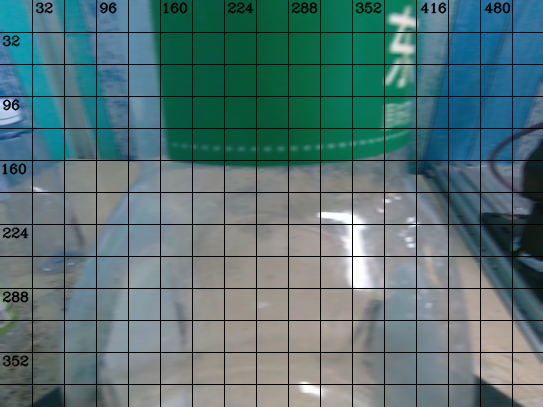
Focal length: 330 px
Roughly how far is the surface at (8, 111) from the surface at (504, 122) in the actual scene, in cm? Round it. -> 71 cm
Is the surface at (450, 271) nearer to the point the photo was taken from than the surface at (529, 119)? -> Yes
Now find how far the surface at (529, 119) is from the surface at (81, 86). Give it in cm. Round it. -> 86 cm
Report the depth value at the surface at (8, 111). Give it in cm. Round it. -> 29 cm
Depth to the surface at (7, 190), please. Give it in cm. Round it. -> 31 cm
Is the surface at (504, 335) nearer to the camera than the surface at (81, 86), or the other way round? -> The surface at (504, 335)
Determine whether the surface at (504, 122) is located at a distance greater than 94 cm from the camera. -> No
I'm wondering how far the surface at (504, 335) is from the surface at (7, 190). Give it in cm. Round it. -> 48 cm
